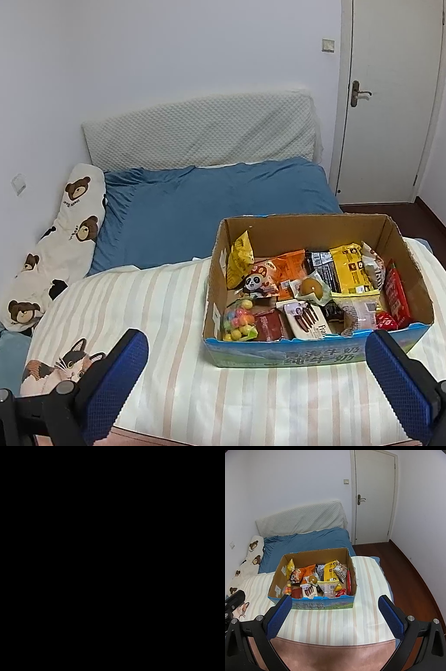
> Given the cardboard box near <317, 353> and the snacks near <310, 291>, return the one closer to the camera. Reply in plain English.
The cardboard box, it seems.
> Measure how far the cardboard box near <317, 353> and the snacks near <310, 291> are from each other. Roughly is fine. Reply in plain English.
Roughly 12 cm in a straight line.
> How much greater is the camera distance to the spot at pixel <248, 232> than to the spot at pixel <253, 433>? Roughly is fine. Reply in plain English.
by 22 cm
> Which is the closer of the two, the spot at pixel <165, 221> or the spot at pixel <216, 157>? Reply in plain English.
Pretty sure it's the spot at pixel <165, 221>.
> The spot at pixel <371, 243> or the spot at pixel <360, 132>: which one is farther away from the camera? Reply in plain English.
The spot at pixel <360, 132> sits farther back.
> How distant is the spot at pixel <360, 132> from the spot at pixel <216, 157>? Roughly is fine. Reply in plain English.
Best guess: 102 cm.
